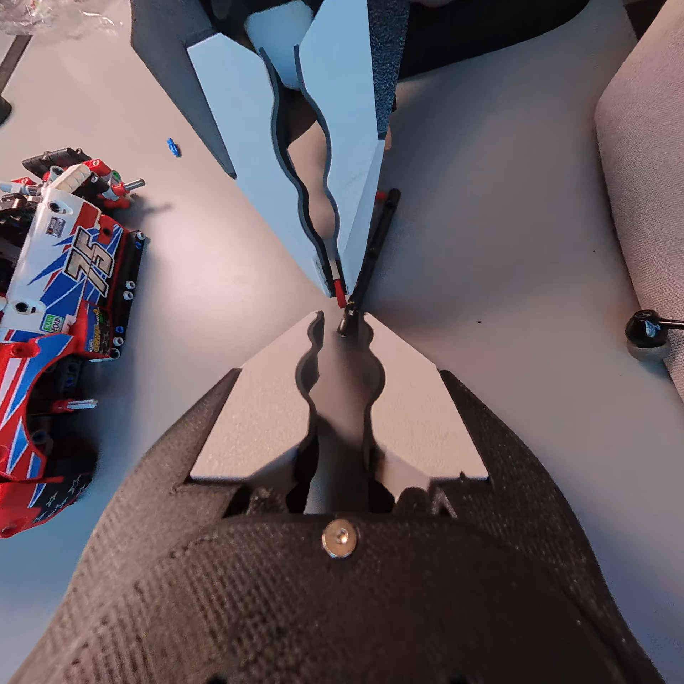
> Check whether the distance from the camera to the surface at <462, 88> is below 10 cm.
(A) No
(B) Yes
A
> hey which is further back, the surface at <530, 476> or the surface at <292, 198>
(A) the surface at <292, 198>
(B) the surface at <530, 476>
A
> Which lies at the greater depth: the surface at <69, 79> or the surface at <538, 186>?
(A) the surface at <538, 186>
(B) the surface at <69, 79>
B
> Which sits further from the lens, the surface at <446, 446> or the surface at <153, 67>?
(A) the surface at <446, 446>
(B) the surface at <153, 67>
B
